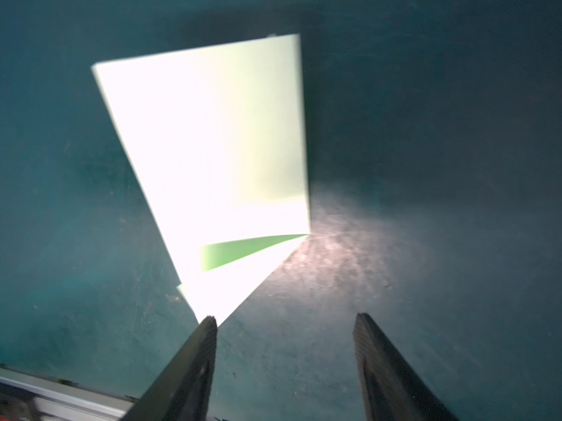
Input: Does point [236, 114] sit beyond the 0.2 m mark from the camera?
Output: no
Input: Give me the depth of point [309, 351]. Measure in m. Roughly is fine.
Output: 0.19 m
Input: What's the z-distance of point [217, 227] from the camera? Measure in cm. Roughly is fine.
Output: 15 cm
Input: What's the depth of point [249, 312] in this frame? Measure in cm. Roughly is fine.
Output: 19 cm
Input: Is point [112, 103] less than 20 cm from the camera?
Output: yes
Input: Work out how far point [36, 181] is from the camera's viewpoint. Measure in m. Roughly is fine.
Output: 0.21 m
